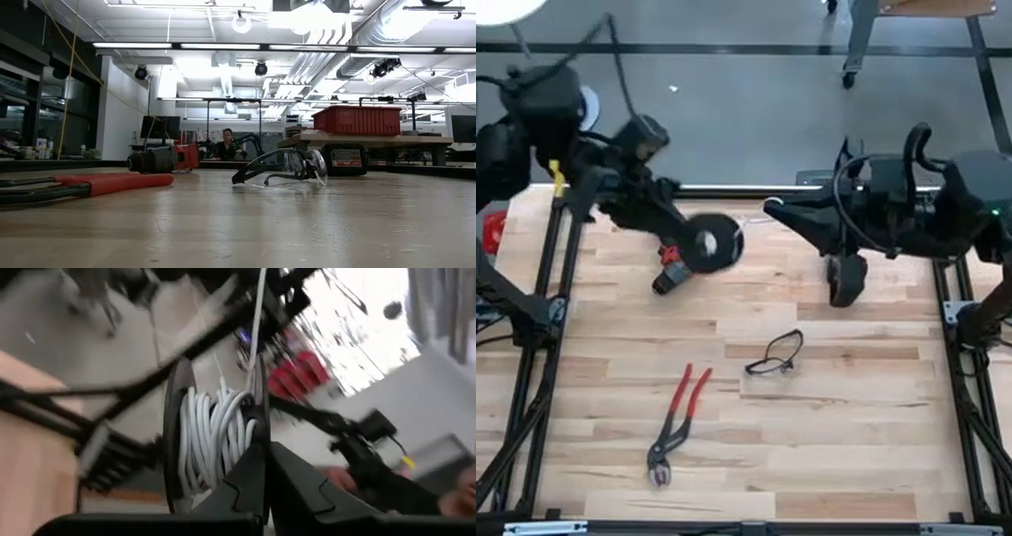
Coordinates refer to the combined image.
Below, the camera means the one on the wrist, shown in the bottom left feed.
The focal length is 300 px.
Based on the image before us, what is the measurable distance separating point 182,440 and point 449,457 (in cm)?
355.0

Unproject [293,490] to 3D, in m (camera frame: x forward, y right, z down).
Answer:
(0.069, 0.013, 0.021)

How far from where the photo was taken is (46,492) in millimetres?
631

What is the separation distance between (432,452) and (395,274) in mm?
2011

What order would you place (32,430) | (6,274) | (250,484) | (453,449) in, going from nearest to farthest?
(250,484), (6,274), (32,430), (453,449)

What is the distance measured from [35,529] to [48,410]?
0.989ft

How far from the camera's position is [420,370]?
3.349m

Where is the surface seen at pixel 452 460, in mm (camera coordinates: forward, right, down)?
(2886, 2110, 582)

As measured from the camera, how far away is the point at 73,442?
766 millimetres

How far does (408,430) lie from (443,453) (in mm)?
392

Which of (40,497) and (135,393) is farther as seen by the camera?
(135,393)

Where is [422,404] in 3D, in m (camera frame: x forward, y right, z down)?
(3.217, 2.027, 0.029)

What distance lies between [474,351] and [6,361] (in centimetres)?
389.9

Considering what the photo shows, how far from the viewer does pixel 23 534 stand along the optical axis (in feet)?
1.800

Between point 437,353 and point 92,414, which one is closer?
point 92,414

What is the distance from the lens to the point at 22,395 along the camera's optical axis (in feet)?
2.199

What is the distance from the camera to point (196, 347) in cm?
64.8

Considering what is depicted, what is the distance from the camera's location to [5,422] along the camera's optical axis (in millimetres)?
638

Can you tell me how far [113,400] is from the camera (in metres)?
0.748

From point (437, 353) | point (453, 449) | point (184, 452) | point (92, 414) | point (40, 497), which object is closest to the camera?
point (184, 452)

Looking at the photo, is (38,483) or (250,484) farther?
(38,483)

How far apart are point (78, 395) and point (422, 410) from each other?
346.3cm

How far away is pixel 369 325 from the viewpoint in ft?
12.694
